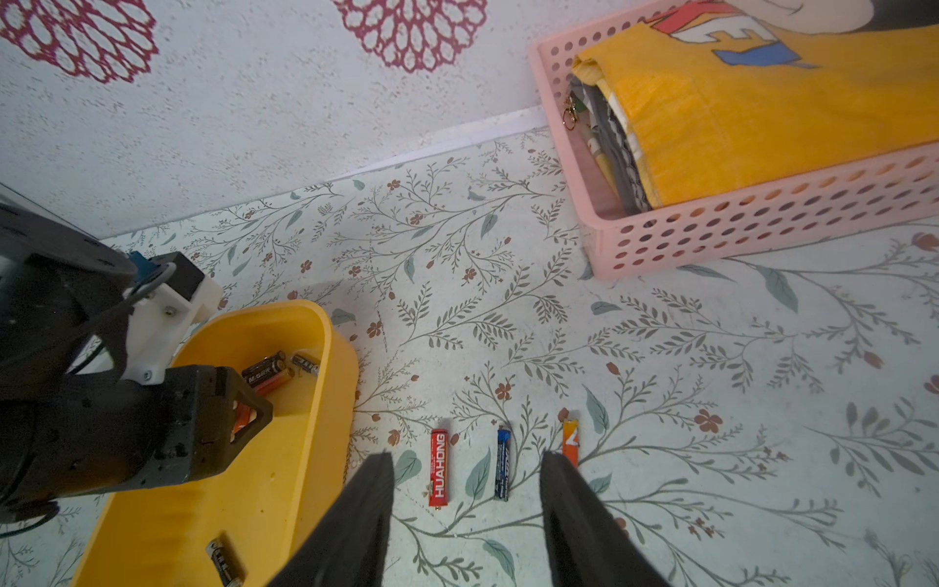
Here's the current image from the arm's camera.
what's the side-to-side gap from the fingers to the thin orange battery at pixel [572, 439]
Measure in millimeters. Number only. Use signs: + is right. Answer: 73
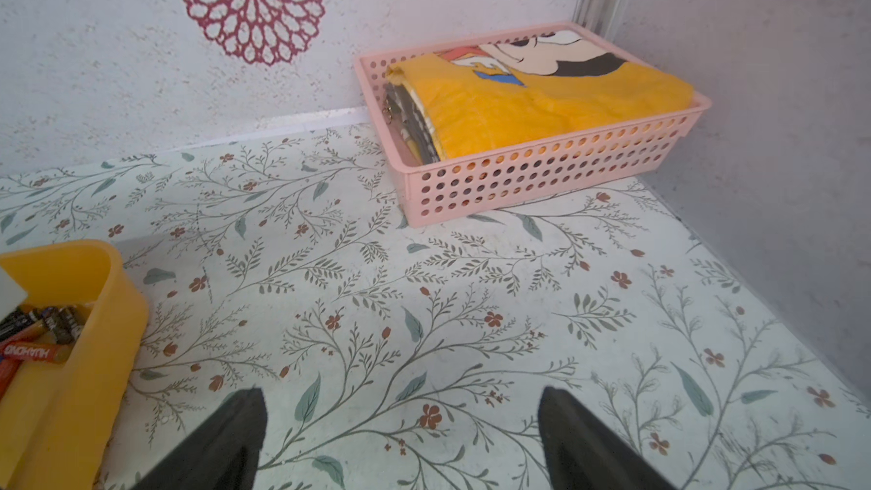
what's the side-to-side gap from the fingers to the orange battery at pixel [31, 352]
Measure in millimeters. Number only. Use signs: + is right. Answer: -299
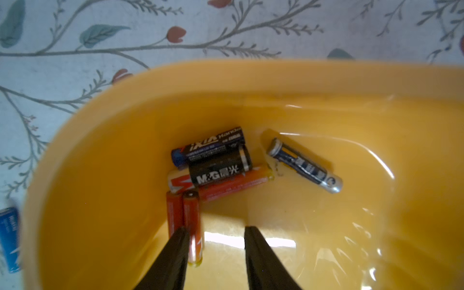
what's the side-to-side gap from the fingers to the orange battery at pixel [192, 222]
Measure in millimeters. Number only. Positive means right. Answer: -17
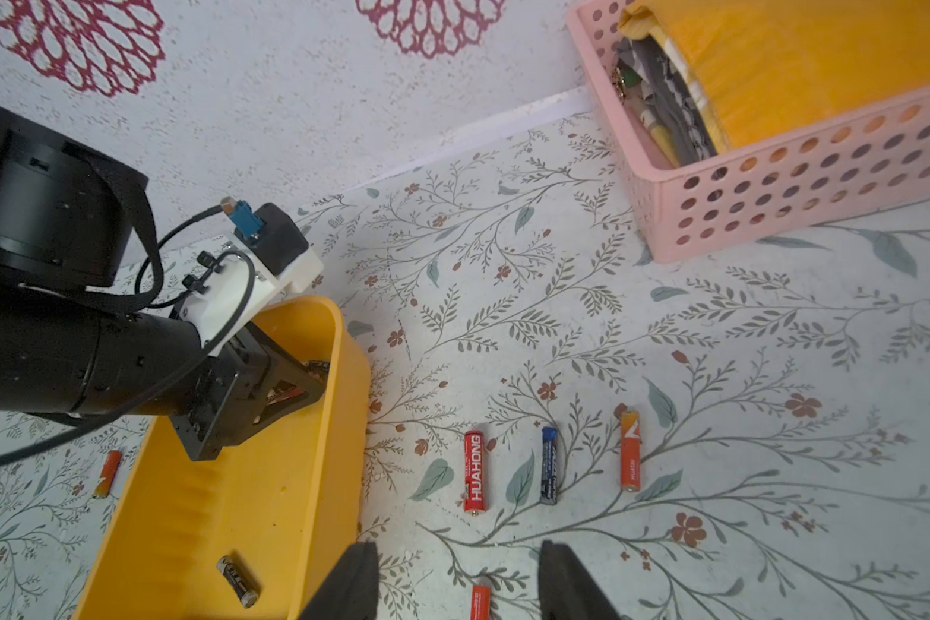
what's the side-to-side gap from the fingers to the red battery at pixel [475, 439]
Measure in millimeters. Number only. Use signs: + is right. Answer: 11
